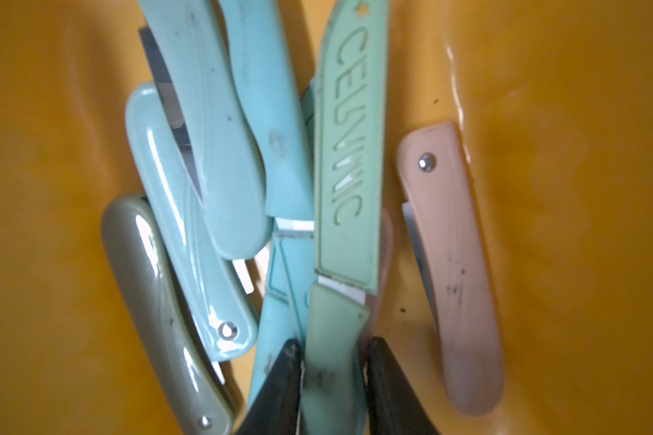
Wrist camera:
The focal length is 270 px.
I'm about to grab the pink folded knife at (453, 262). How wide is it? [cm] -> 2.2
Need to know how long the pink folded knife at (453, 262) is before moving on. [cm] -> 9.9
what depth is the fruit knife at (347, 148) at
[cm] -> 6.8
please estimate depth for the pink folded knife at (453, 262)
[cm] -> 9.2
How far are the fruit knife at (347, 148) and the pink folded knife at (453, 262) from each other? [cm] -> 5.5
